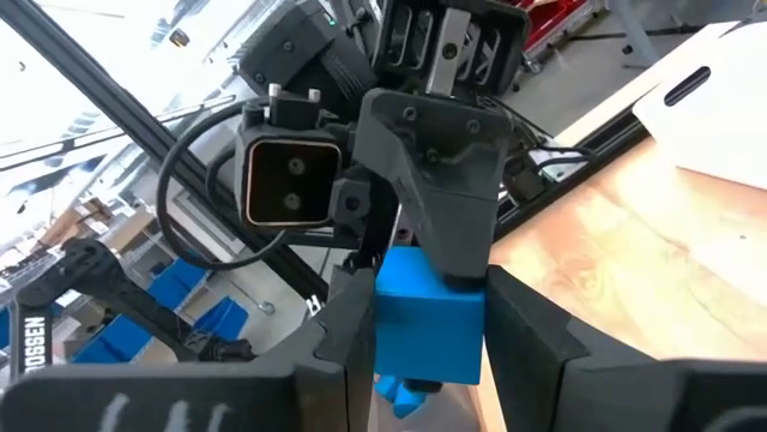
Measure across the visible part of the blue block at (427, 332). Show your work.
Real size ≈ 3.0 cm
Edge pixels: (424, 378), (432, 270)
Size in the image = √((432 - 424)² + (378 - 270)²) = 108 px
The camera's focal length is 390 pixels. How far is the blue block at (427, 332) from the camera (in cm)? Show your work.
Depth = focal length · real size / size in the image = 390 · 3.0 / 108 = 10.8 cm
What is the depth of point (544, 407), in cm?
6.7
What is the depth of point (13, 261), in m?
3.028
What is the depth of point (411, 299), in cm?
10.2
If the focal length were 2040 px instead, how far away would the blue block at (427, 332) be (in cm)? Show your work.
Depth = focal length · real size / size in the image = 2040 · 3.0 / 108 = 56.7 cm
